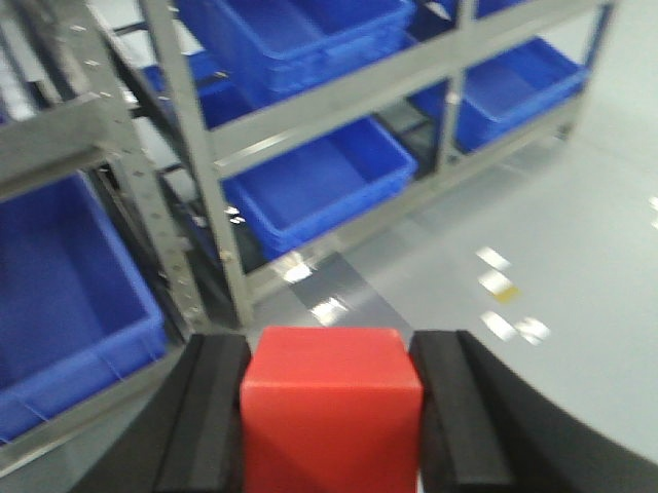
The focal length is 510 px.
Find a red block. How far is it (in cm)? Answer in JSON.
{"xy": [331, 412], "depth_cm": 9.9}
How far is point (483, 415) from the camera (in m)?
0.09
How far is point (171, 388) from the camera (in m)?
0.10
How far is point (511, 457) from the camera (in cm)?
7.9
